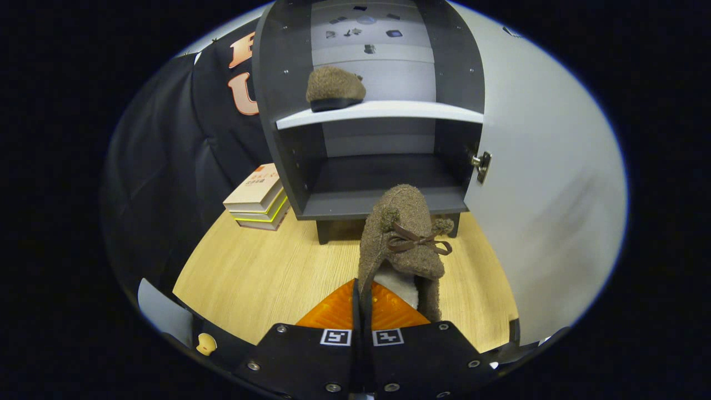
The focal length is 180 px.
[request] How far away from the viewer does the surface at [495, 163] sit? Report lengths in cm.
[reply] roughly 22.2 cm
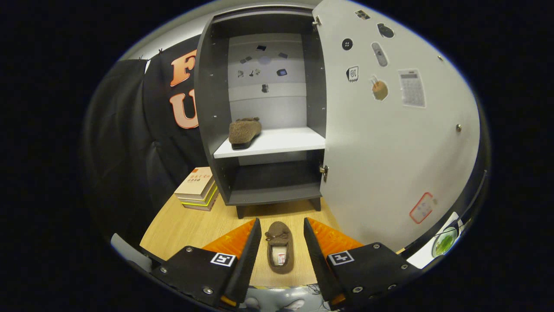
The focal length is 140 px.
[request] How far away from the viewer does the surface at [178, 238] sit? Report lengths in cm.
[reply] roughly 22.8 cm
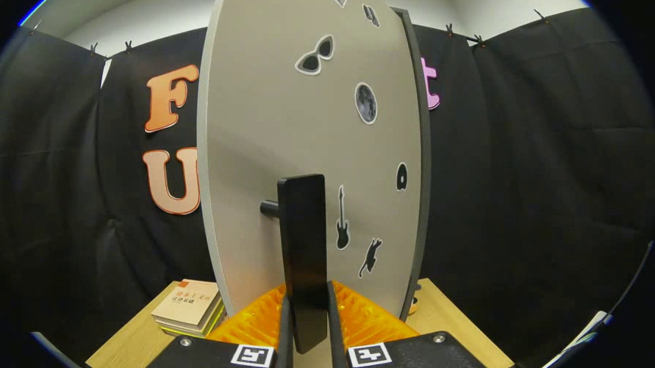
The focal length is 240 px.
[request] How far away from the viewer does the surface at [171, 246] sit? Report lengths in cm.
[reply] roughly 75.3 cm
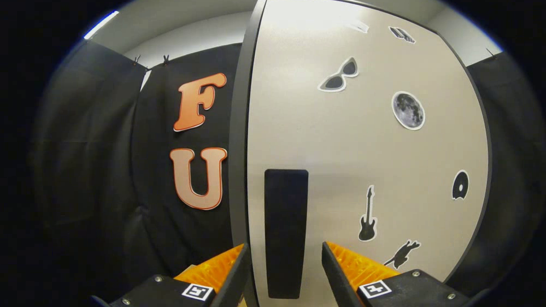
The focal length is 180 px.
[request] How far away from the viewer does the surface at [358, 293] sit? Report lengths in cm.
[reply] roughly 5.2 cm
